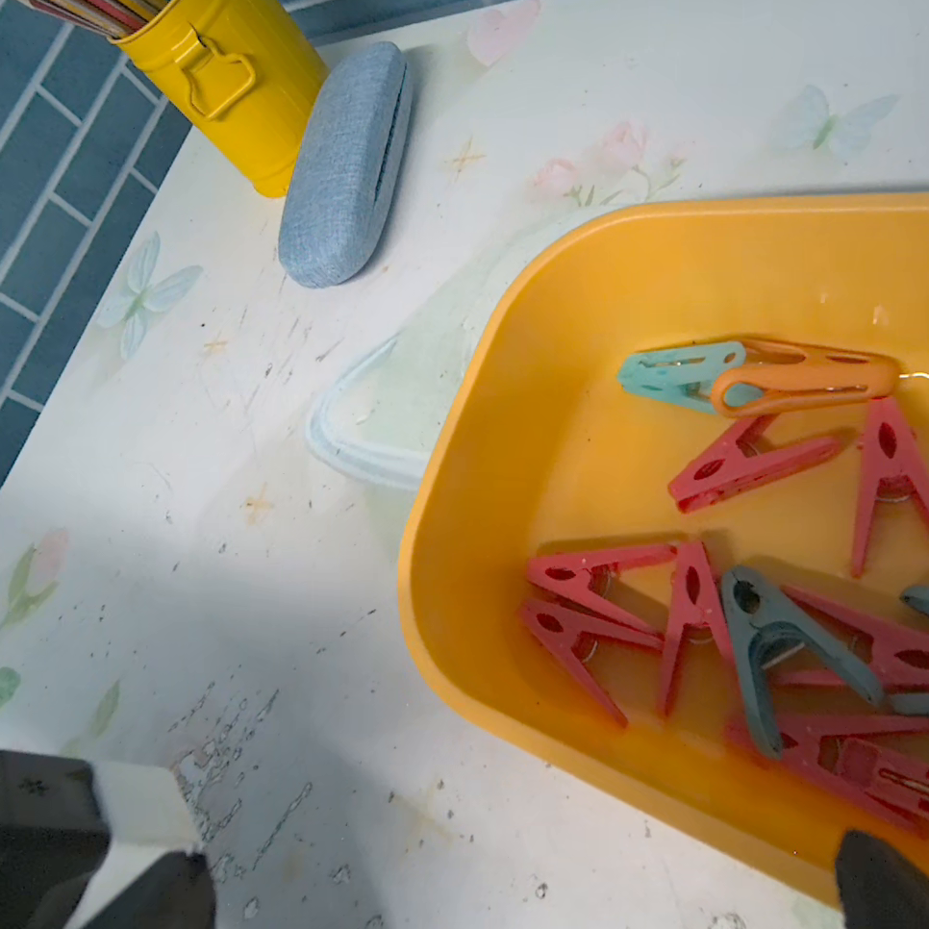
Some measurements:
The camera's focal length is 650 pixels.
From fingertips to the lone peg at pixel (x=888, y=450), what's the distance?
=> 18.6 cm
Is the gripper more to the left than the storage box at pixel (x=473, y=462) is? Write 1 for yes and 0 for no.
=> 0
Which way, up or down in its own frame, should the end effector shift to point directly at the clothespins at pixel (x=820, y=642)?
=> down
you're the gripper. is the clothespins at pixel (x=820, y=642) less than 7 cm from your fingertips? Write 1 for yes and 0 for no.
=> 0
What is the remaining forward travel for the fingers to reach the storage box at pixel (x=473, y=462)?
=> 15.0 cm
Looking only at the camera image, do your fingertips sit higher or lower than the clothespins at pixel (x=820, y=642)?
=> lower
